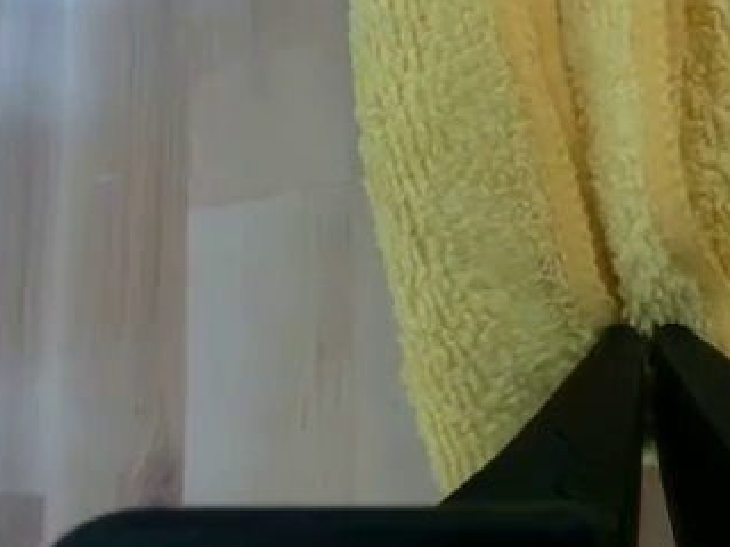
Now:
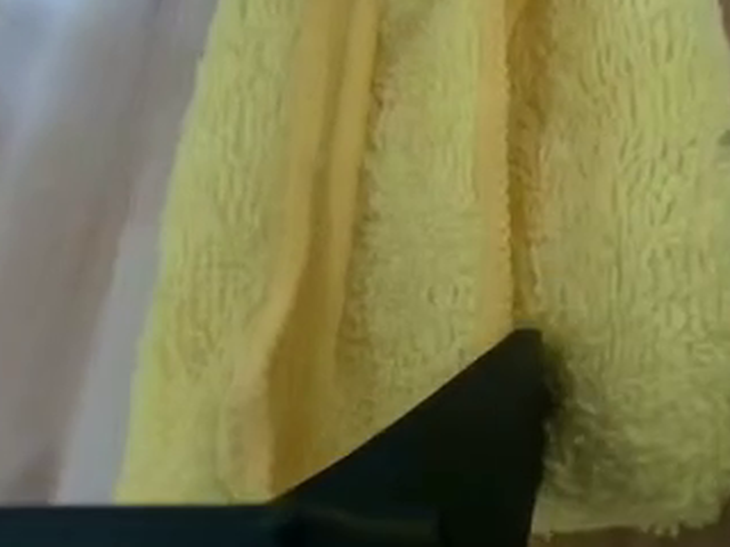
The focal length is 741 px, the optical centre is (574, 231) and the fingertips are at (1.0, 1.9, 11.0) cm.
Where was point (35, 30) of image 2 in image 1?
[54, 16]
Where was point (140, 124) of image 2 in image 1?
[180, 94]
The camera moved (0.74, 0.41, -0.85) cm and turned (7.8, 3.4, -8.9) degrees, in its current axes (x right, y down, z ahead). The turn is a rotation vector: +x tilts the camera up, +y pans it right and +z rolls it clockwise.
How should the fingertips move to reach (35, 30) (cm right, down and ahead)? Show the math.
Same point in image 1: (54, 16)
Lens distortion: small
Without the rotation = (54, 16) rotated by (-7.8, -3.4, 8.9) degrees = (40, 34)
Disparity in x = 40 - 35 = 5 px, too small to triangulate
Depth by eye ≈ 20.1 cm
Right of the camera ≈ -14.8 cm
Down from the camera ≈ -5.5 cm
From the fingertips = (right, down, depth) - fingertips = (-14.8, -5.5, 20.1) - (1.0, 1.9, 11.0) = (-15.8, -7.4, 9.1) cm
Between the fingers? no
